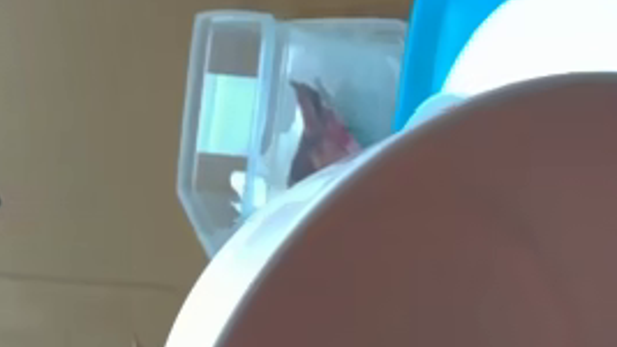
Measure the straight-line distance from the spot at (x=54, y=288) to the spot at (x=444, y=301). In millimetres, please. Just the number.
988
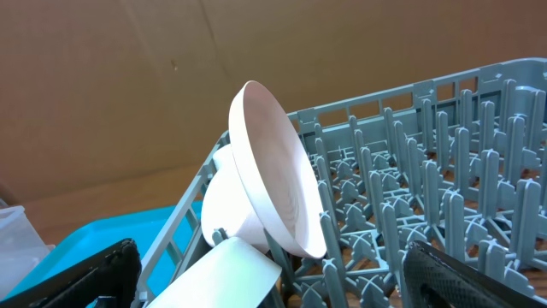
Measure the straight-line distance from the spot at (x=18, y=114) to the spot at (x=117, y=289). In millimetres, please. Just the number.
853
